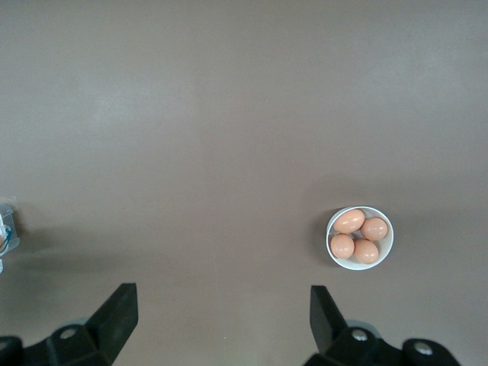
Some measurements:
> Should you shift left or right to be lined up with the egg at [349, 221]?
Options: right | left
right
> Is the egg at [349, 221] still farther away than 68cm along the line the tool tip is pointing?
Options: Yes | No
No
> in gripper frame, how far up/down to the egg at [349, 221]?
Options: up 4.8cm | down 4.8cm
down 4.8cm
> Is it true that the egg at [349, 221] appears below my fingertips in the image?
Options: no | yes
no
